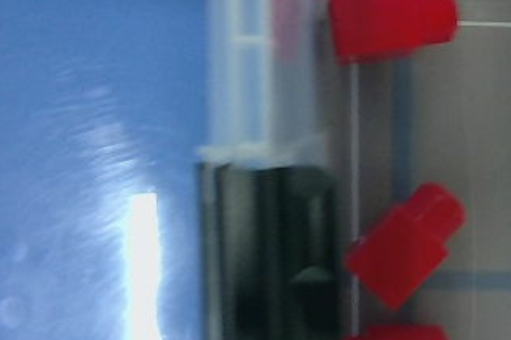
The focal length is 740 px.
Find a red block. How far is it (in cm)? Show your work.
Pixel: (401, 251)
Endpoints: (366, 286), (454, 198)
Size in pixels = sqrt((454 - 366)**2 + (286 - 198)**2) = 124 px
True size ~ 5.4 cm
Distance from the camera = focal length * true size / size in pixels = 740 * 5.4 / 124 = 32.2 cm
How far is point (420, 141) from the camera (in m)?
0.339
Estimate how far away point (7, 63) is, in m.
0.342
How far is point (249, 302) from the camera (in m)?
0.216
